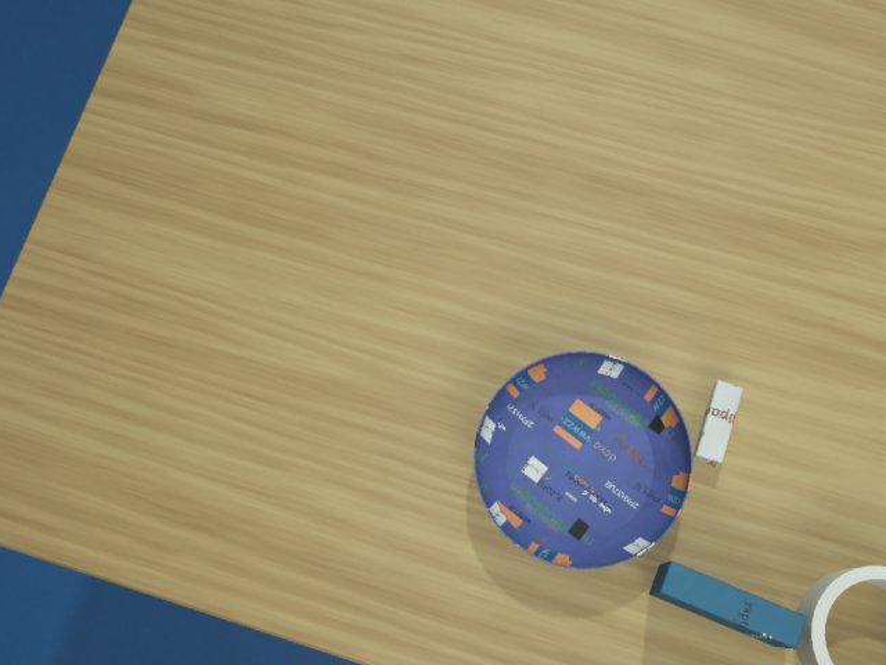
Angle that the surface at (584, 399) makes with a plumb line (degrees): 89°
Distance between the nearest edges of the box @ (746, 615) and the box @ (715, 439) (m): 0.081 m
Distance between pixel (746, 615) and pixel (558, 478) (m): 0.164 m
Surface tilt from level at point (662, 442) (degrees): 37°
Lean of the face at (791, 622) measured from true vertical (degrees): 90°
